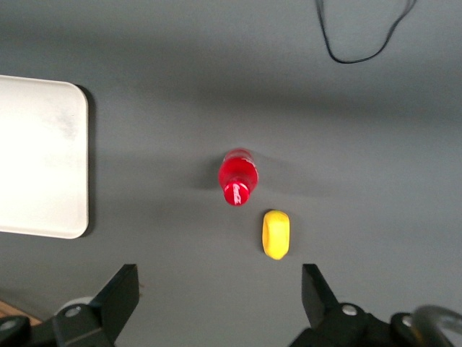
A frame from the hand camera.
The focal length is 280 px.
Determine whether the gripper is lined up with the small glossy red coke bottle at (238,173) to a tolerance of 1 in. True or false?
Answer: False
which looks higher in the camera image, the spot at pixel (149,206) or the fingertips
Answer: The spot at pixel (149,206) is higher in the camera image.
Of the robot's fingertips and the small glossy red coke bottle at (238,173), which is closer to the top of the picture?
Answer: The small glossy red coke bottle at (238,173) is nearer the top of the picture than the robot's fingertips.
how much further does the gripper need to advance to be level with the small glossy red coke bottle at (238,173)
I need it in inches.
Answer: 6.4 in more.
